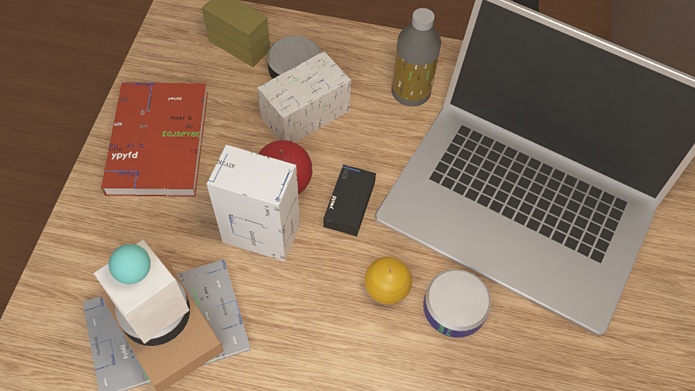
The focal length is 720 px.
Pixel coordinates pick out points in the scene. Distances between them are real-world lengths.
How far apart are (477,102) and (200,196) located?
430 mm

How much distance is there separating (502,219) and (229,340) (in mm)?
409

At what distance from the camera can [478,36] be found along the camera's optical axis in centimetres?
100.0

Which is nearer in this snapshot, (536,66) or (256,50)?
(536,66)

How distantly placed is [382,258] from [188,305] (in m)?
0.25

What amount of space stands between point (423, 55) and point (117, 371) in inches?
23.12

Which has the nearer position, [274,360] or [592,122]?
[274,360]

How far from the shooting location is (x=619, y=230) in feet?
3.33

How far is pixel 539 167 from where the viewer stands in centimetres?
106.2

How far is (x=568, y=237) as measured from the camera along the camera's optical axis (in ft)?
3.29

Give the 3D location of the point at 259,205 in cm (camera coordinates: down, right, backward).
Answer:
(1.3, -10.6, -86.8)

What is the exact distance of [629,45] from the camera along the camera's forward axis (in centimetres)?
221.8

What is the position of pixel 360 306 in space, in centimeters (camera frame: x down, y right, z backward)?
(14.7, 1.7, -95.9)

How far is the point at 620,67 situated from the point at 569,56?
0.07 meters

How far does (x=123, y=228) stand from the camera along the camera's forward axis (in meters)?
1.01

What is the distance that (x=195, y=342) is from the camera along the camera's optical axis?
2.891ft

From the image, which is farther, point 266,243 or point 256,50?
point 256,50

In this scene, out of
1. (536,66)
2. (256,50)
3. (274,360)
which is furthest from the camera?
(256,50)

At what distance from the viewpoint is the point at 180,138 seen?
1058mm

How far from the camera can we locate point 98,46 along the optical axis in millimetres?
2396

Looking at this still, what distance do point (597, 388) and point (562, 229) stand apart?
0.22 m

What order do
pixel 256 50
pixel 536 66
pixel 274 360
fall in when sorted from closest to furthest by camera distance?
1. pixel 274 360
2. pixel 536 66
3. pixel 256 50

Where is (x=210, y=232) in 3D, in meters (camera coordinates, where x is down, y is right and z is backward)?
(0.051, -0.191, -1.008)
